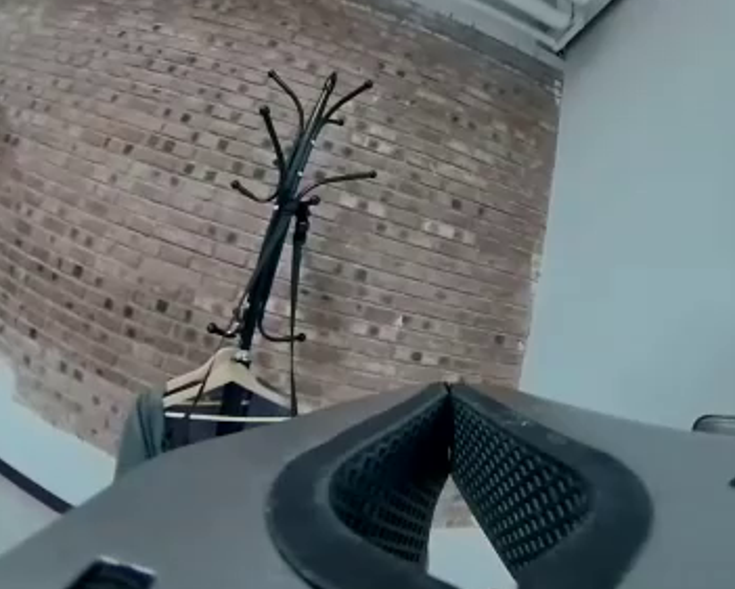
Quick one: depth of the spot at pixel [549, 432]? Round it.
Answer:
Somewhere near 0.07m.
Quick one: depth of the spot at pixel [158, 342]? Round it.
Answer:
Somewhere near 1.04m.
Quick one: depth of the spot at pixel [501, 369]? Round it.
Answer:
Somewhere near 1.16m.
Quick one: depth of the spot at pixel [715, 191]? Round it.
Answer:
Somewhere near 0.47m.
Quick one: depth of the spot at pixel [438, 28]? Round it.
Answer:
Somewhere near 1.09m.
Quick one: depth of the spot at pixel [547, 367]? Round it.
Answer:
Somewhere near 1.03m.
How far away from the viewer does the spot at pixel [723, 198] sit? Round it.
Answer:
Looks like 0.45m.
How far off is the spot at pixel [501, 369] from the spot at pixel [547, 367]? Round it.
Answer:
They're about 0.18m apart.
